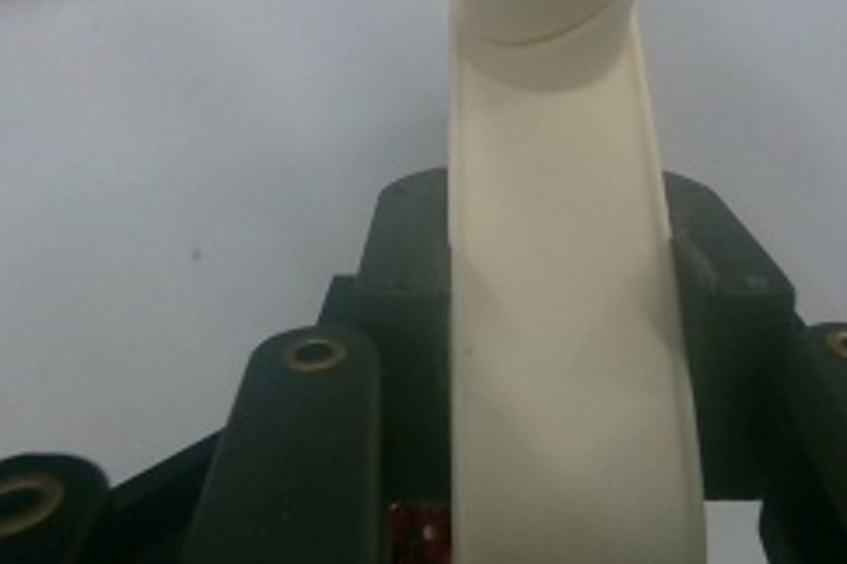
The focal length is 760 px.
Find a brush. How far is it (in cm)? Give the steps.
Pixel: (568, 348)
Edges: (450, 244), (670, 239)
Size in the image = √((670 − 450)² + (244 − 239)²) = 220 px
Physical size ≈ 2.6 cm
Distance = focal length × physical size / size in the image = 760 × 2.6 / 220 = 9.0 cm
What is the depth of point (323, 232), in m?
0.194
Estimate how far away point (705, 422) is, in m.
0.082
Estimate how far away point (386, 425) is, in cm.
7.3
